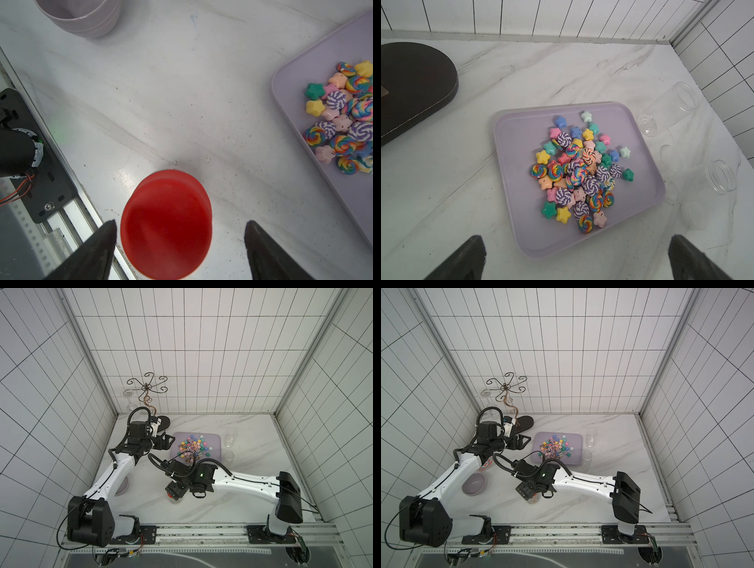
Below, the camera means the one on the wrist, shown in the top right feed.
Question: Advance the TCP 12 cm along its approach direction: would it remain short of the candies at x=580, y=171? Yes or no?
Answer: yes

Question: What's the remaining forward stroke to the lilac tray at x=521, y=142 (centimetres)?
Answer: Estimated 21.5 cm.

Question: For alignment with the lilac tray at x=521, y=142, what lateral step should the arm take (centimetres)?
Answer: Should be 8.5 cm left.

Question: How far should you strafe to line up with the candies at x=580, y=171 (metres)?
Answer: 0.012 m right, approximately.

